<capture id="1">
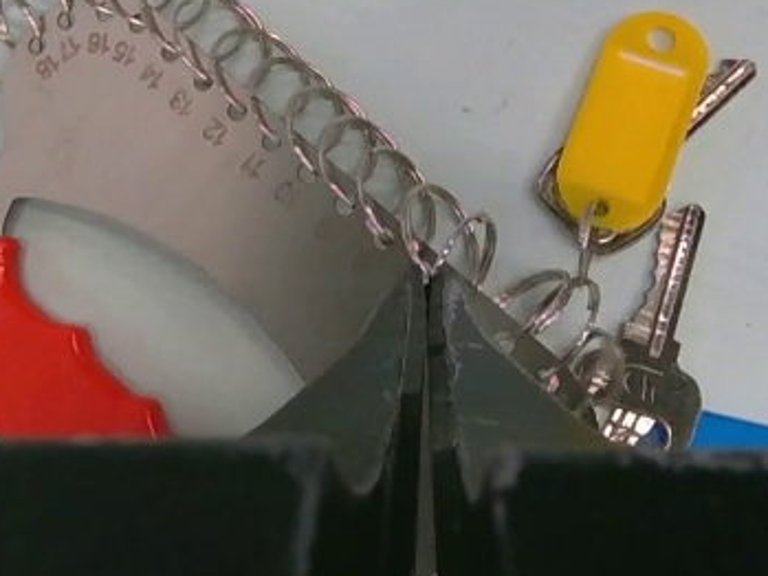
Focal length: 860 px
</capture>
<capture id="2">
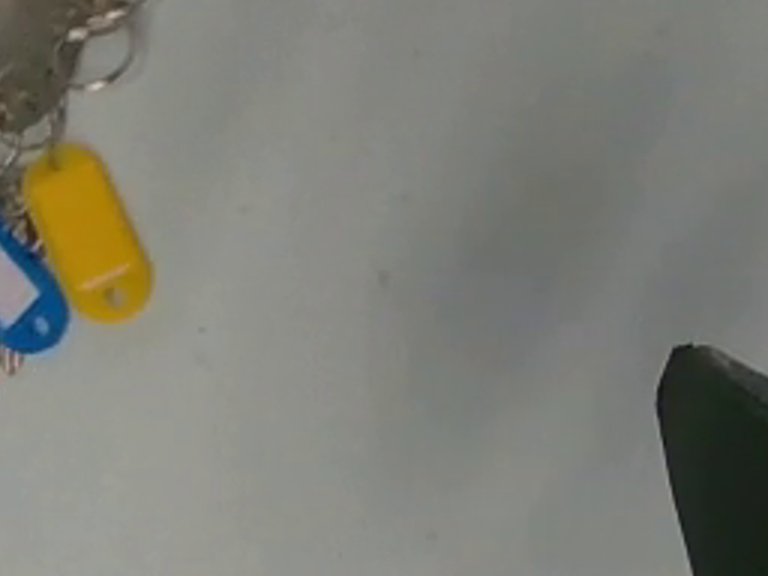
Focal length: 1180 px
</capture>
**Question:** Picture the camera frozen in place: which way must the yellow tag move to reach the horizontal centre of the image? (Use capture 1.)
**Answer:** left

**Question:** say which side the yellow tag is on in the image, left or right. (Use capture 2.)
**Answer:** left

